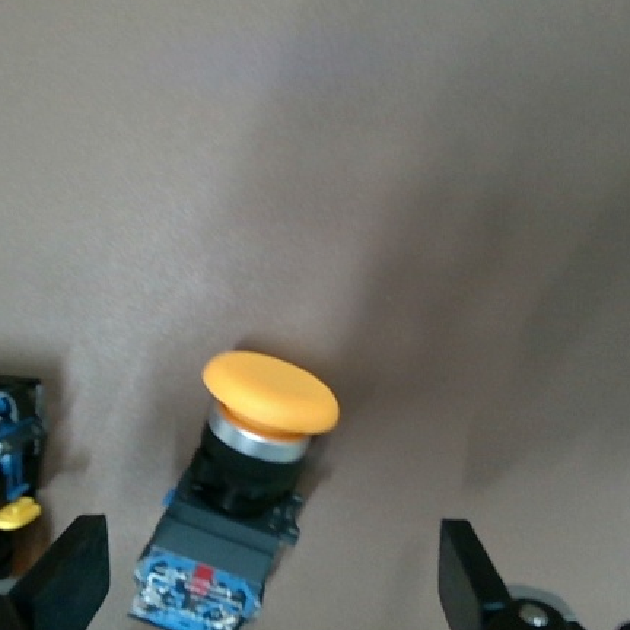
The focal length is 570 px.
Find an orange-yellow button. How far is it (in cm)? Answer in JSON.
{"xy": [271, 395], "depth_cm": 14.4}
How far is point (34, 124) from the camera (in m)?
0.16
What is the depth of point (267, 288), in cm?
16.9
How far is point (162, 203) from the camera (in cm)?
16.6
